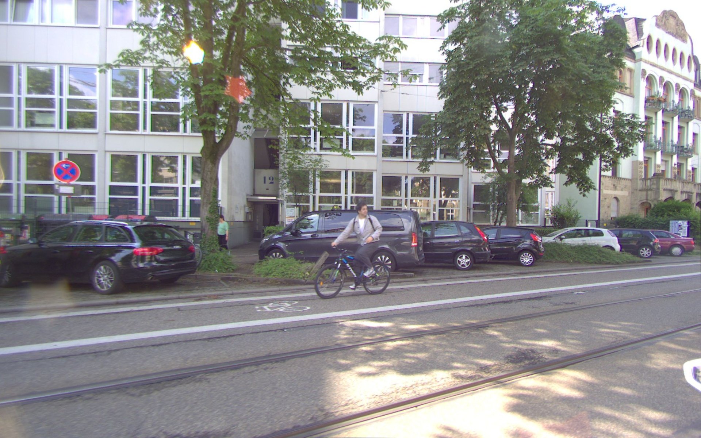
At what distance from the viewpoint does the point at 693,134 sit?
3781 centimetres

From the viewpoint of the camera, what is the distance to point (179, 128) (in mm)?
16275

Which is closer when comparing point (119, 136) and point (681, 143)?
point (119, 136)

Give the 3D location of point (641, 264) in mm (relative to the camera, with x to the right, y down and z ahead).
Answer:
(10996, 1574, 13716)

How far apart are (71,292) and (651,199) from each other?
38.5 metres

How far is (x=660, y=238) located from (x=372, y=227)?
68.2ft

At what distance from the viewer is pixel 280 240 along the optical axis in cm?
1115

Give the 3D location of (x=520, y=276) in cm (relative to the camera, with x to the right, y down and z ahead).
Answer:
(473, 149, 1015)

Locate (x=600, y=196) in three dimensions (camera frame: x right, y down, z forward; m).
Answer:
(20.42, -1.97, 29.67)

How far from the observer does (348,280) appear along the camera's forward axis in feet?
24.1

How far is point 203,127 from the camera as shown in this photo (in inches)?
381

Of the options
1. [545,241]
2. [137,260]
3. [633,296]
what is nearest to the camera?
[137,260]

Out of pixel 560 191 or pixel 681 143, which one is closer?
pixel 560 191

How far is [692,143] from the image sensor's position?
37.9 meters

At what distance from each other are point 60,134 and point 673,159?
159ft

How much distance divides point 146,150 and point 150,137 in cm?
59

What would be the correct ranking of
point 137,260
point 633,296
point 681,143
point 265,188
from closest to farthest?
point 137,260 < point 633,296 < point 265,188 < point 681,143

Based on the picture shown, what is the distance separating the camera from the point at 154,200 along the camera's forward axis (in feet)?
53.5

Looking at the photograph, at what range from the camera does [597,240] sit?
17.1 metres

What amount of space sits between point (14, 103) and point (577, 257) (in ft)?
82.9

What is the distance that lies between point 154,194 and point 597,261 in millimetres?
18931

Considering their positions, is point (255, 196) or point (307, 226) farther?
point (255, 196)

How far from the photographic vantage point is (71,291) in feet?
23.6
